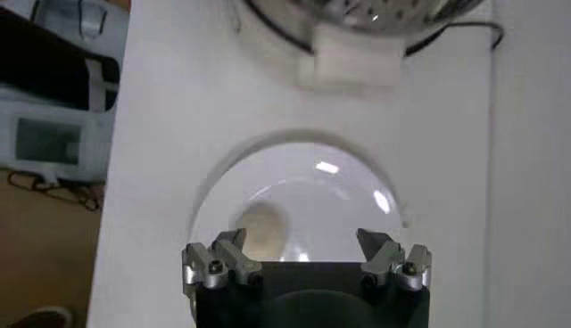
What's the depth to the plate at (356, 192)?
0.441 meters
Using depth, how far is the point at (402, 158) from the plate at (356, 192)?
0.099 meters
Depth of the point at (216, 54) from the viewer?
0.433 meters
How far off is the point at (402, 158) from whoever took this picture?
0.466 meters
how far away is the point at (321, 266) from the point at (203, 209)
0.272 meters
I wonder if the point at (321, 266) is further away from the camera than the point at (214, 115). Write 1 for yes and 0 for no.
0
